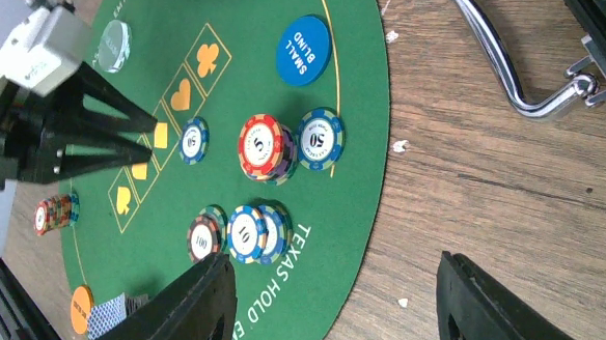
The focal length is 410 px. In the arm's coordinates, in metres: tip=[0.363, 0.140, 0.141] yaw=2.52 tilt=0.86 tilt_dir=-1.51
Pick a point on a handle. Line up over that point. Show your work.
Handle: pixel (582, 85)
Going straight down, the gripper lands at: (492, 243)
Error right in the image ≈ 0.046 m
Error up in the image ≈ 0.065 m
Image right, in the arm's axes = (cos(yaw), sin(yaw)) = (cos(2.52), sin(2.52)) = (-0.813, 0.582)
Image up, in the arm's axes = (-sin(yaw), cos(yaw)) = (-0.582, -0.813)
Move = error right × image right + error up × image up = 0.046 × (-0.813, 0.582) + 0.065 × (-0.582, -0.813) = (-0.075, -0.026) m
Target = tip + move = (0.363, 0.140) + (-0.075, -0.026) = (0.288, 0.114) m
Distance to move = √((-0.075)² + (-0.026)²) = 0.079 m
Lined up already (within 0.02 m)? 0.079 ≥ 0.02, so no
